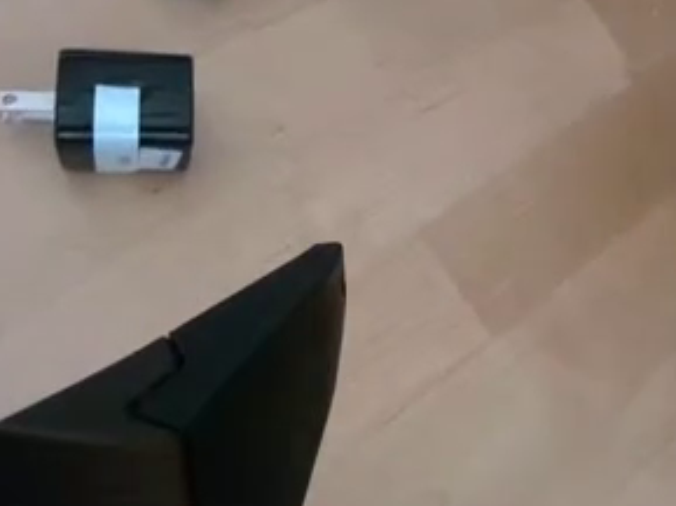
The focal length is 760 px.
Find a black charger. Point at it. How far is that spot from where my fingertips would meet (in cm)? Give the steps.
Where the fingertips would meet: at (516, 278), depth ~ 11.0 cm
Black charger: at (120, 104), depth ~ 22.3 cm
Forward = object depth - fingertip depth = 22.3 - 11.0 = 11.3 cm
Right of the fingertips ~ -10.7 cm
Down from the fingertips ~ -3.1 cm
Total distance = sqrt(forward**2 + right**2 + down**2) = sqrt(11.3**2 + (-10.7)**2 + (-3.1)**2) = 15.9 cm
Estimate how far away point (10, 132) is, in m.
0.241
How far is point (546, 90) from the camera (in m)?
0.319
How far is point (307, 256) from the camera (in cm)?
10.1
